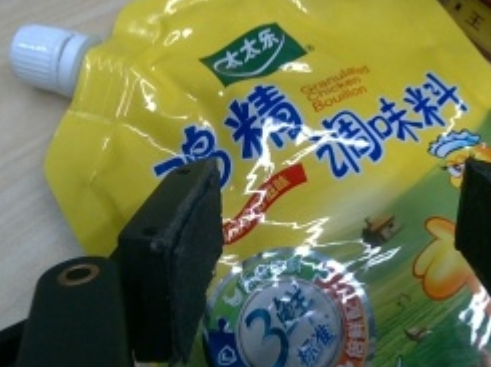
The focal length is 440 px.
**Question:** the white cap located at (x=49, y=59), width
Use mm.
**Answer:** Probably around 21 mm.

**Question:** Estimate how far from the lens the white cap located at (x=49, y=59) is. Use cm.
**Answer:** Somewhere near 13.3 cm.

